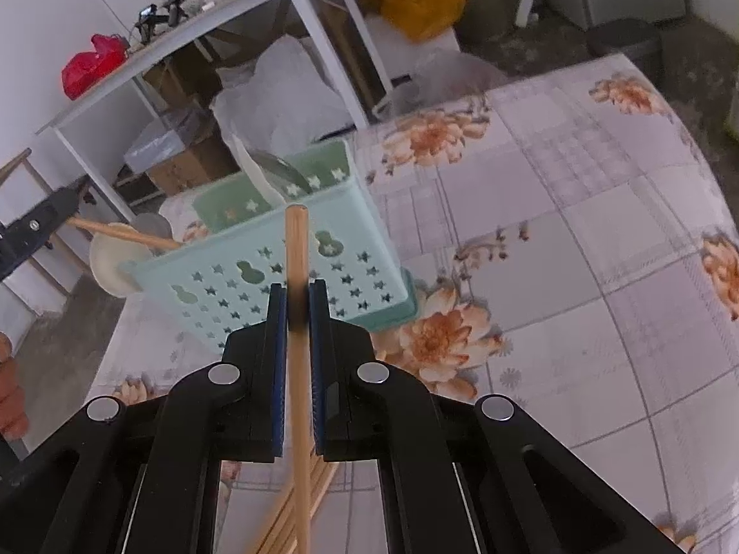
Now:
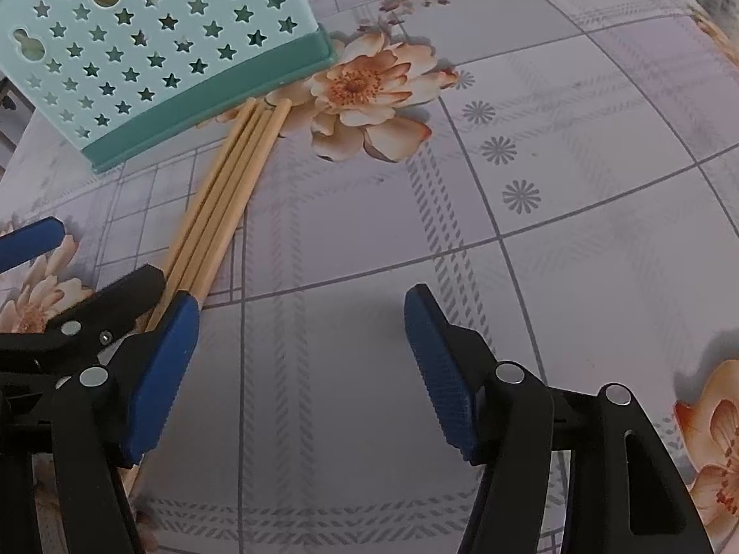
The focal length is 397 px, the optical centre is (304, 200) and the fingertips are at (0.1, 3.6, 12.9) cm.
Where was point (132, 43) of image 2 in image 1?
[268, 304]
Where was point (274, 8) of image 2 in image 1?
[378, 289]
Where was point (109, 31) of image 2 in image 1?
[253, 296]
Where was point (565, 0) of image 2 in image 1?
[598, 251]
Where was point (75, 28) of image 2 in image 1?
[225, 291]
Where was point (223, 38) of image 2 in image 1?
[339, 305]
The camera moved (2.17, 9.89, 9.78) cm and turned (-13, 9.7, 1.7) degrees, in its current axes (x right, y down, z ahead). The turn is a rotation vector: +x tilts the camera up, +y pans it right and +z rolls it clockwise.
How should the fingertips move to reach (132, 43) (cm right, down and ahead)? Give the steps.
Match in image 1: (268, 304)
Lens distortion: too large to triangulate
Depth by eye ≈ 19.1 cm
Right of the camera ≈ -9.4 cm
Down from the camera ≈ -8.6 cm
From the fingertips = (right, down, depth) − fingertips = (-9.4, -8.6, 19.1) − (0.1, 3.6, 12.9) = (-9.5, -12.2, 6.2) cm
Between the fingers? no
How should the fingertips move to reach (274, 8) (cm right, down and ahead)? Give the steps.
Match in image 1: (378, 289)
Lens distortion: too large to triangulate
Depth by eye ≈ 19.0 cm
Right of the camera ≈ -1.6 cm
Down from the camera ≈ -10.0 cm
From the fingertips = (right, down, depth) − fingertips = (-1.6, -10.0, 19.0) − (0.1, 3.6, 12.9) = (-1.7, -13.6, 6.1) cm
Between the fingers? no
